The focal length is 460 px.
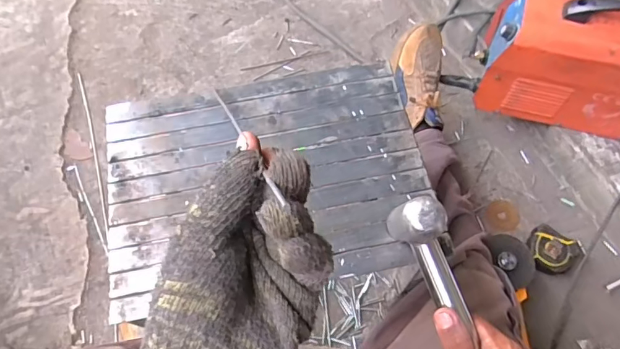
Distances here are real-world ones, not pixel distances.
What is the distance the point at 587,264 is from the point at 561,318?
0.11m

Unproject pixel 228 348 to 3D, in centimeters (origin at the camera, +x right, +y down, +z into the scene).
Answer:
(-4.1, 8.7, 23.1)

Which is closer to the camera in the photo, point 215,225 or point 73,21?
point 215,225

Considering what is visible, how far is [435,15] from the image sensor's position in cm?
104.4

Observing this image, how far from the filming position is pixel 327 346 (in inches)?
31.24

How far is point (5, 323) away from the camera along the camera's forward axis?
2.734ft

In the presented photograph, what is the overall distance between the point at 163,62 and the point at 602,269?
39.66 inches

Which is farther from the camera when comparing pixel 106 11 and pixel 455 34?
pixel 106 11

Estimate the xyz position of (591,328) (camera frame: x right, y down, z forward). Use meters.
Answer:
(0.483, 0.264, 0.788)

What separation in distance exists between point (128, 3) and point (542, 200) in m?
1.07

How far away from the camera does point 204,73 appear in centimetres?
104.5

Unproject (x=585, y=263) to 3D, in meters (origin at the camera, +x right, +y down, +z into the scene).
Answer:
(0.494, 0.160, 0.827)

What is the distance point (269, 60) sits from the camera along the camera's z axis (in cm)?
106.3

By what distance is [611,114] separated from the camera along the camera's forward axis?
0.78 m

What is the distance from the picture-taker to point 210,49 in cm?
107.5

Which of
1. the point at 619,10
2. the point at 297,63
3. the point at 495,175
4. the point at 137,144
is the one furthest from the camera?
the point at 297,63

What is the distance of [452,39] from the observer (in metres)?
1.02

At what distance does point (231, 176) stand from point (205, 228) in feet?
0.10

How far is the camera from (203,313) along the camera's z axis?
0.734ft

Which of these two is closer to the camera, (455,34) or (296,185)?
(296,185)

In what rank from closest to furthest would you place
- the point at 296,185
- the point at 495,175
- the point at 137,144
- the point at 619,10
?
the point at 296,185
the point at 137,144
the point at 619,10
the point at 495,175

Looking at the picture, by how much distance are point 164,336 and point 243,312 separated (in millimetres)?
40

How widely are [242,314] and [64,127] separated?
929 mm
